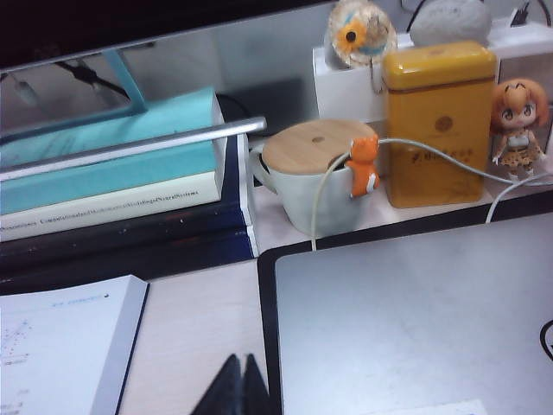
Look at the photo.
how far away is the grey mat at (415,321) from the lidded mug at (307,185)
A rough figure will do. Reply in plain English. The distance of the lidded mug at (307,185) from the grey mat at (415,321) is about 0.13 meters.
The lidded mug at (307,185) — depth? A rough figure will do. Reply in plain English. From where the picture was taken, the lidded mug at (307,185) is about 0.32 meters away.
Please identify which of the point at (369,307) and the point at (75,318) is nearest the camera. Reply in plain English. In this photo, of the point at (369,307) and the point at (75,318), the one closer to the camera is the point at (369,307).
